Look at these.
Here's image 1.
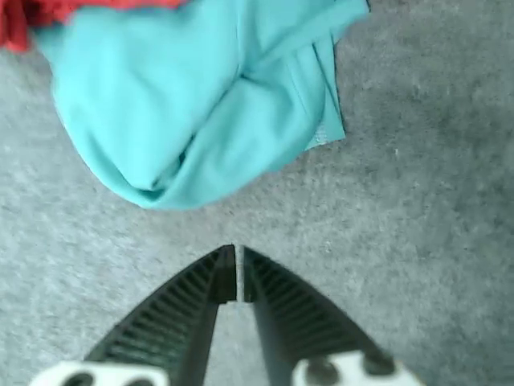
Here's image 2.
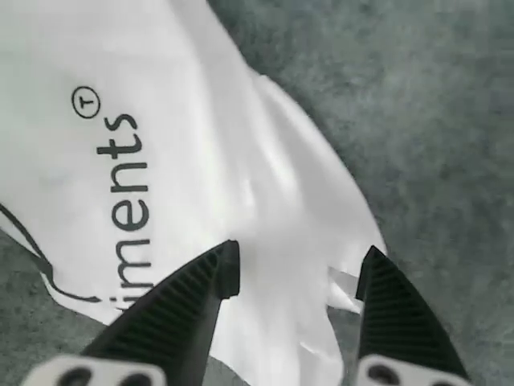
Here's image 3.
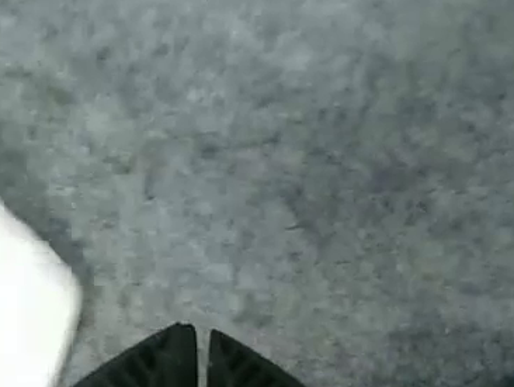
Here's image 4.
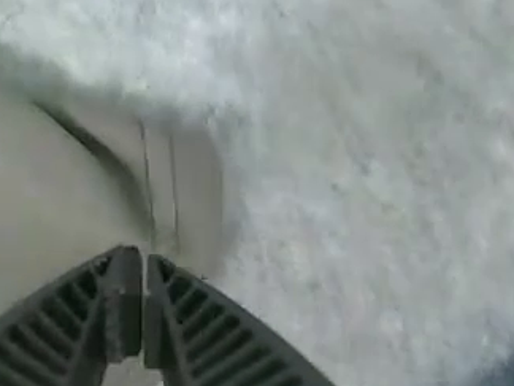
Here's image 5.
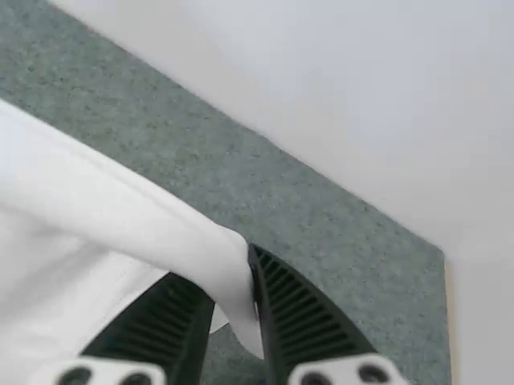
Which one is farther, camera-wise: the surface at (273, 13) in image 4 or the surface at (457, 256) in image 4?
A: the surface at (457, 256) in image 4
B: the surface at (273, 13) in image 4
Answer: A
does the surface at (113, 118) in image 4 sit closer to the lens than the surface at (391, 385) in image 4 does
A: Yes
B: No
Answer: A
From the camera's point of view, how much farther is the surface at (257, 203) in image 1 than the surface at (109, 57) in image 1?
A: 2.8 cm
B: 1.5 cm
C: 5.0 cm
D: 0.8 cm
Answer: C
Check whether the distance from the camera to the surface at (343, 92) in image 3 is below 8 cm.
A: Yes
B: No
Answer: B
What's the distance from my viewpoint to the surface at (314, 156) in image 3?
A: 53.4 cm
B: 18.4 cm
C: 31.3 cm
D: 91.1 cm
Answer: B
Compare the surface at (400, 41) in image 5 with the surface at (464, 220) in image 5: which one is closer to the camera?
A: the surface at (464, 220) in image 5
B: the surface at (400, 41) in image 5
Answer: B
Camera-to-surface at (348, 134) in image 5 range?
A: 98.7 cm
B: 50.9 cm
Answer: B
